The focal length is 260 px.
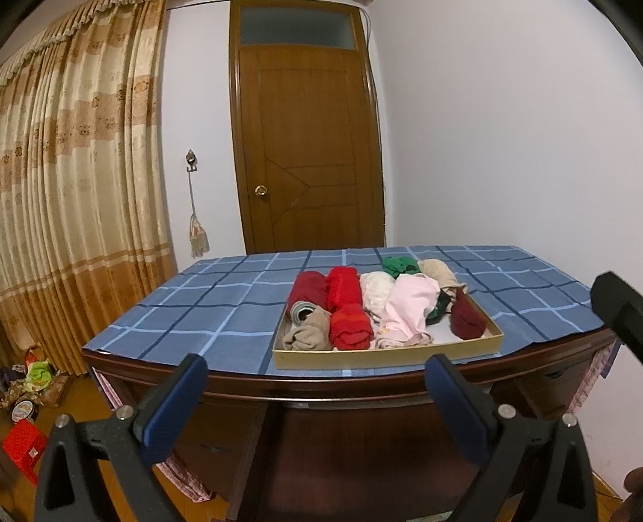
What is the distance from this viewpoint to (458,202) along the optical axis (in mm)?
1088

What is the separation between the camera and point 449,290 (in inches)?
15.72

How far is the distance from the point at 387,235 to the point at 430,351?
1.546m

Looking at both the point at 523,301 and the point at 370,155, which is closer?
the point at 523,301

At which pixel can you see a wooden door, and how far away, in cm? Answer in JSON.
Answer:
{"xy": [310, 135], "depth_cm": 144.2}

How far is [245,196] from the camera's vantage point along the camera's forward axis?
142.4cm

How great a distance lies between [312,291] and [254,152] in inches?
48.16

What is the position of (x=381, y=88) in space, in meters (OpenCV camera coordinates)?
(0.417, -1.194, 1.485)

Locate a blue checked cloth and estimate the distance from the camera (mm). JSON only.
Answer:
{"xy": [203, 306], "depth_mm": 503}

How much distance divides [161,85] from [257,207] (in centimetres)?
101.0

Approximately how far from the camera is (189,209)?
133.9 cm

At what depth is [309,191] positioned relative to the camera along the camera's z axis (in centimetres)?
153.0

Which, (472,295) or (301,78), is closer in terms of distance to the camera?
(472,295)

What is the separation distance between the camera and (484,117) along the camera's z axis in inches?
31.41

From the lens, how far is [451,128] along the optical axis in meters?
1.018

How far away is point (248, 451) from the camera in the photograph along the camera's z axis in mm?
251

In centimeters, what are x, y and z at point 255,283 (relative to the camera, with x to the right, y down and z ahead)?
(-15.6, 5.2, 60.4)

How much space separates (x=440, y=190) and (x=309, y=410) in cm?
119.0

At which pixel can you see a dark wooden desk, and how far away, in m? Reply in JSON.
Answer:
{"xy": [365, 400], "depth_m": 0.315}

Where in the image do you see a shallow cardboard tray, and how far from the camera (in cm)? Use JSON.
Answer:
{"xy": [387, 357], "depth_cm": 29.2}

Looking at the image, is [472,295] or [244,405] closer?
[244,405]
